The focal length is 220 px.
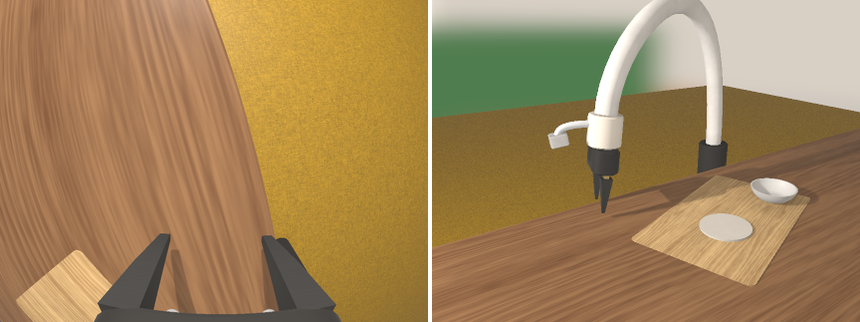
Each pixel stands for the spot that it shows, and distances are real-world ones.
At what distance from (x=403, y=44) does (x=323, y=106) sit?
75.0 cm

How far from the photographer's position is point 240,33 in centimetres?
80.3

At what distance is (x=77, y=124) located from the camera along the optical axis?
151 mm

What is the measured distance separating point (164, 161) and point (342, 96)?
3.125ft

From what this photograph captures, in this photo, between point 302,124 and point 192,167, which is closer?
point 192,167

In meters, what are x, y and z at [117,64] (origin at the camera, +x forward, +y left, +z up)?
(0.144, 0.074, 0.075)

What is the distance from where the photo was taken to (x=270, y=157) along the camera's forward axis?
34.09 inches

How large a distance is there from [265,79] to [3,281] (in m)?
0.990

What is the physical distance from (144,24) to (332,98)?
0.914 meters

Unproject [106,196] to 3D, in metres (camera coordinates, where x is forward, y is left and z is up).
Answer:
(0.158, 0.087, -0.028)

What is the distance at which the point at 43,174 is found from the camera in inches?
6.18

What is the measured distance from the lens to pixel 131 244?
0.162 meters

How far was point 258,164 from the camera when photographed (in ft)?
0.502

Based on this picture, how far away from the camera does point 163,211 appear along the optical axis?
0.518 ft

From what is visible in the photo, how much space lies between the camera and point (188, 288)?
0.546 feet

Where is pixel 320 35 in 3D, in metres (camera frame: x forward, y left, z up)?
(0.790, -0.491, 0.578)

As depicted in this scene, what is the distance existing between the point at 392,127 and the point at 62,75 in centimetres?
125.3

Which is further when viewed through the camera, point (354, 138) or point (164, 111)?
point (354, 138)

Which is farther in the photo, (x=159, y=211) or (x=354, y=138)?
(x=354, y=138)

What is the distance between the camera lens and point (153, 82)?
146 millimetres

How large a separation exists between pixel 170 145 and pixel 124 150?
0.036 m
